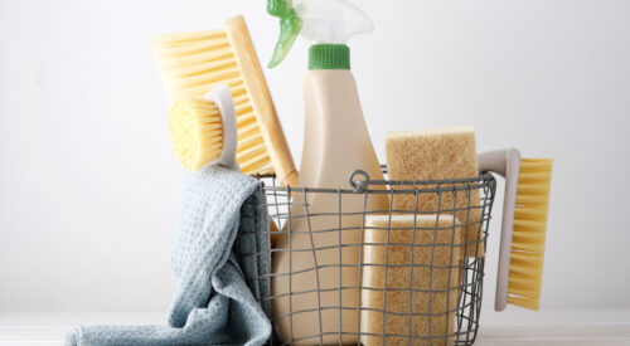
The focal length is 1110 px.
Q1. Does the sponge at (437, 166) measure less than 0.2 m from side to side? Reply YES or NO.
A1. YES

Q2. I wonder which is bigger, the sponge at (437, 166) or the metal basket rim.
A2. metal basket rim

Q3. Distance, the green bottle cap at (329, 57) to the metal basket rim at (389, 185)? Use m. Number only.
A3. 0.110

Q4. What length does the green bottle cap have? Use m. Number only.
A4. 0.030

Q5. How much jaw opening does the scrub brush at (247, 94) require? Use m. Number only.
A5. 0.088

